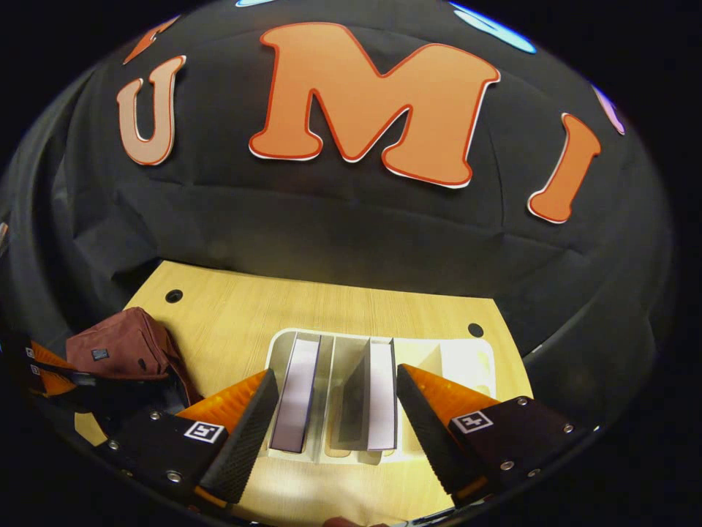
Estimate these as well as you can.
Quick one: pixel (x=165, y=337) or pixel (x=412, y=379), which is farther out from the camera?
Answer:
pixel (x=165, y=337)
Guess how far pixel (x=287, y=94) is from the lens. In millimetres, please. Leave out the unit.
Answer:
242
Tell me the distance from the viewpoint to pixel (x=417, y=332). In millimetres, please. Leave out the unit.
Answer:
555
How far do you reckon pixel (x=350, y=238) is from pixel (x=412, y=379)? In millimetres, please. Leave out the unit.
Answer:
383
